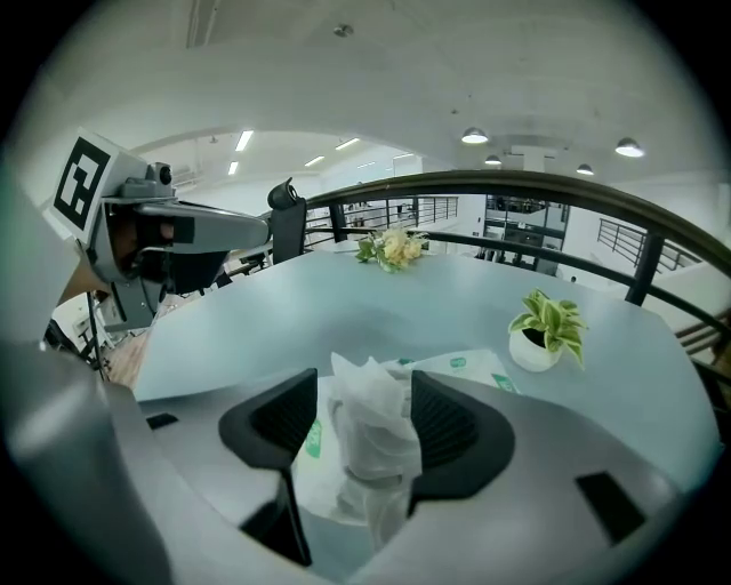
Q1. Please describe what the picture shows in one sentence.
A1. A gripper with black fingers holds a crumpled white tissue above a pale table bearing a small potted plant and a bunch of flowers, with a second gripper-like device on the left and a black railing behind the table.

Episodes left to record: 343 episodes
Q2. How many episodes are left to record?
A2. 343 episodes

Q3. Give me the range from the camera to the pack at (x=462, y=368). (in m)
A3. 0.134m

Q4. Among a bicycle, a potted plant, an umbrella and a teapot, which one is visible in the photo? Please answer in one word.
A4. Plant

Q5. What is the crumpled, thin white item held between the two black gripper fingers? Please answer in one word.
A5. Tissue

